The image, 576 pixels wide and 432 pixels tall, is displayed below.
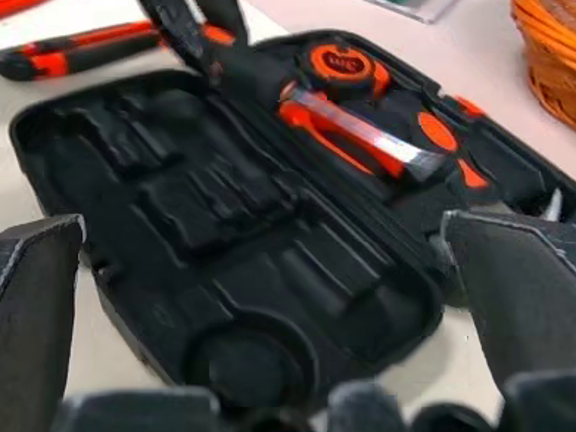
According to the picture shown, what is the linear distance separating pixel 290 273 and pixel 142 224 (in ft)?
0.267

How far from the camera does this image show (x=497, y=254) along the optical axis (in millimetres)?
88

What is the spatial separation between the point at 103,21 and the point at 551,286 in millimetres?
467

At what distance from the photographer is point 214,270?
0.939 feet

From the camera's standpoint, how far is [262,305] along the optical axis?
27.5 centimetres

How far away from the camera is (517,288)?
8.2 cm

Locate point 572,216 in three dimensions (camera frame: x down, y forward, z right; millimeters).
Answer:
(0, 359, 165)

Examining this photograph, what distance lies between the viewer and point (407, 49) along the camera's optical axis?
0.532m

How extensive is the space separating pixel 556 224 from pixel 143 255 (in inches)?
9.05

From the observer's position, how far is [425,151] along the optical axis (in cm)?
37.0

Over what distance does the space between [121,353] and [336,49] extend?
28.6 cm

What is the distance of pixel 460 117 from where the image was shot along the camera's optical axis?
1.320 feet

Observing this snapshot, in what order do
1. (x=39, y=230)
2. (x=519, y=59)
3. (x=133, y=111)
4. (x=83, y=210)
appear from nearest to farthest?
1. (x=39, y=230)
2. (x=83, y=210)
3. (x=133, y=111)
4. (x=519, y=59)

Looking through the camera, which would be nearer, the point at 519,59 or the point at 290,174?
the point at 290,174

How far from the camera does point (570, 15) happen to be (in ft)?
1.813

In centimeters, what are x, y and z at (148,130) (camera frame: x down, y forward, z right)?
(-5.3, 35.1, -8.5)

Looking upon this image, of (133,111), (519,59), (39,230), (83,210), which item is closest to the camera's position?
(39,230)

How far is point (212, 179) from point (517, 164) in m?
0.195

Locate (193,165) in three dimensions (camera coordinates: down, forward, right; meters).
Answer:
(-0.029, 0.337, -0.055)

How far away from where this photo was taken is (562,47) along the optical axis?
0.416 meters

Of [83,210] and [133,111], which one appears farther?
[133,111]

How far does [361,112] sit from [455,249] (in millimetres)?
309

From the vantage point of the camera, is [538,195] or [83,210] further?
[538,195]
